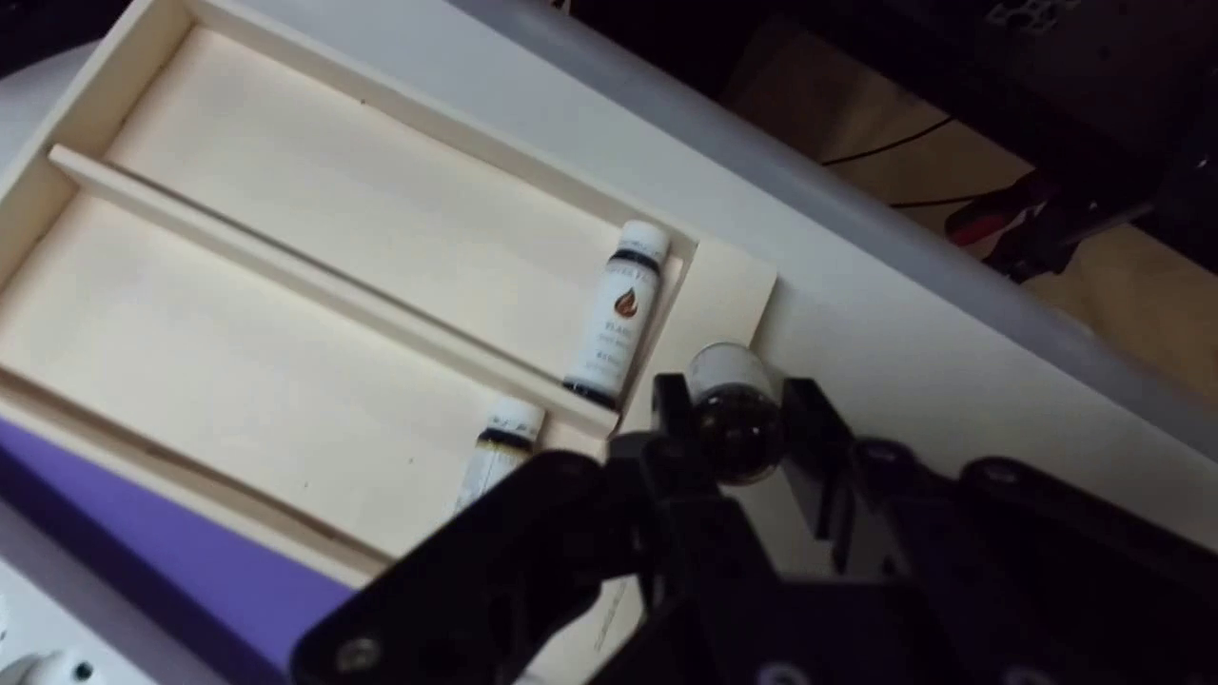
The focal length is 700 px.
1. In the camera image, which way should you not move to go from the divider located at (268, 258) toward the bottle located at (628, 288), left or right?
left
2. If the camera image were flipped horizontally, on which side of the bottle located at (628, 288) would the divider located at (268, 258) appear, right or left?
right
